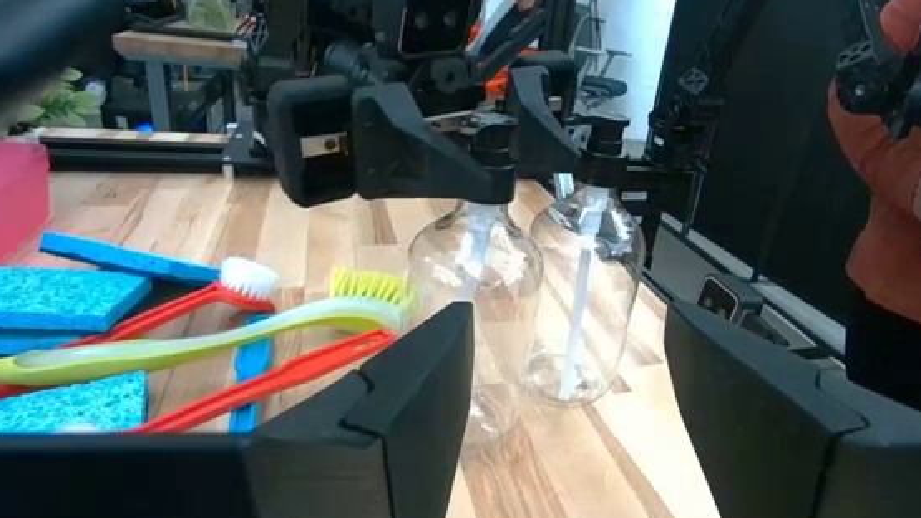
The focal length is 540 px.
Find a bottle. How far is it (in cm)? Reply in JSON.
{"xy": [584, 233], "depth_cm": 31.7}
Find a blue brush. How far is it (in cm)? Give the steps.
Pixel: (95, 253)
Opposite edges: (42, 241), (216, 280)
Size in the image = √((216 − 42)² + (280 − 241)²) = 178 px
Physical size ≈ 12.7 cm
Depth = focal length × physical size / size in the image = 540 × 12.7 / 178 = 38.5 cm
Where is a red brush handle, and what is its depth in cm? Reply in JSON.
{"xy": [309, 366], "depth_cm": 33.5}
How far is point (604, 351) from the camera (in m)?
0.35
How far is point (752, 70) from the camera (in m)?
2.58
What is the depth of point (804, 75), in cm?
233.3
